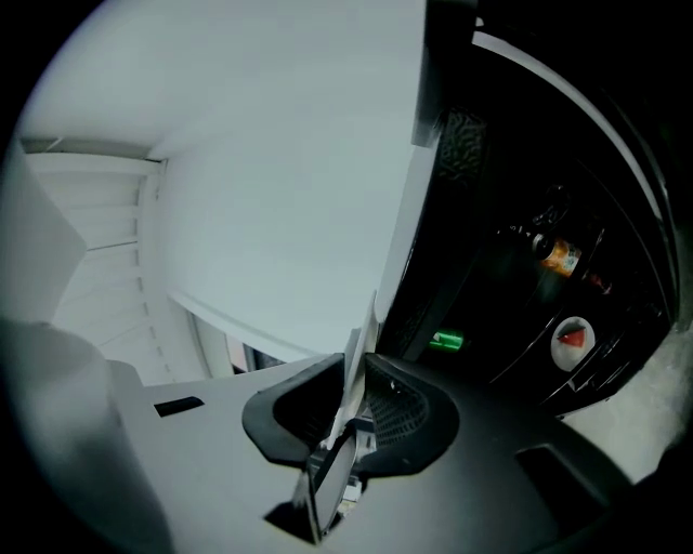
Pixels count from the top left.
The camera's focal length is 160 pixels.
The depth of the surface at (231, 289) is 644 mm.
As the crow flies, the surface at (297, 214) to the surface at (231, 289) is 482 mm.
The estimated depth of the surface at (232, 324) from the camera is 694 mm.
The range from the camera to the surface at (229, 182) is 516 mm.
